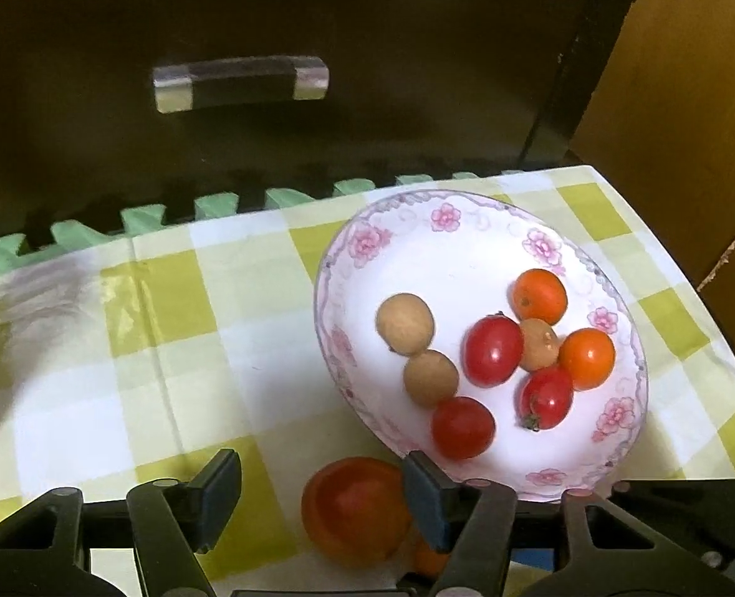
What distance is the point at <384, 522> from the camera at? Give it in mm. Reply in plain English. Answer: The distance between the lens and the point at <384, 522> is 156 mm.
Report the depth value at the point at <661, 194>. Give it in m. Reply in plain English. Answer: The camera sees the point at <661, 194> at a depth of 0.698 m.
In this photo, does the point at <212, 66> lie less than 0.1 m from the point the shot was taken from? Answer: No
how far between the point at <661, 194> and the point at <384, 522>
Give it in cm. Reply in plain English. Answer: In the real scene, the point at <661, 194> and the point at <384, 522> are separated by 80.0 cm, point to point.
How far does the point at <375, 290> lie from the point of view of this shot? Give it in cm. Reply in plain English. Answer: The point at <375, 290> has a depth from the camera of 24.3 cm.
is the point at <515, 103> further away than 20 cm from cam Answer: Yes
